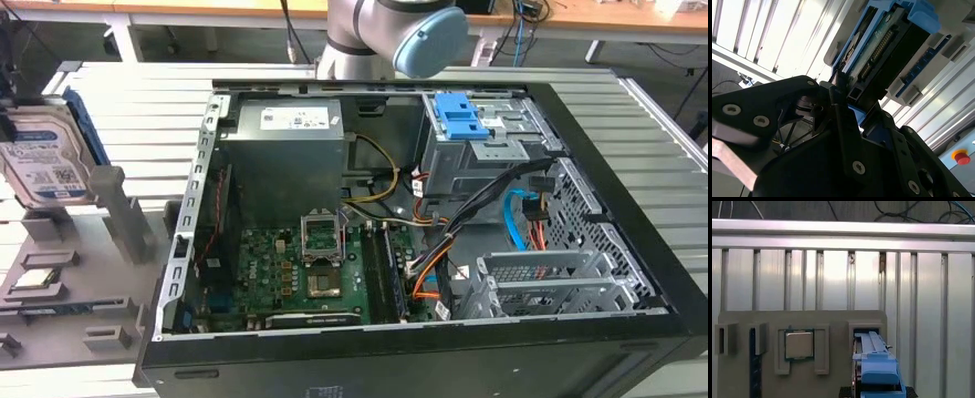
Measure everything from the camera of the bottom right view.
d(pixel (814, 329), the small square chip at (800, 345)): 1.0 inches.
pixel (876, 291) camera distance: 13.0 inches.
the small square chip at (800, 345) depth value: 12.3 inches.
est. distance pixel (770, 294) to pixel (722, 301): 2.4 inches.
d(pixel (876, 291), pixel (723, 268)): 7.8 inches.
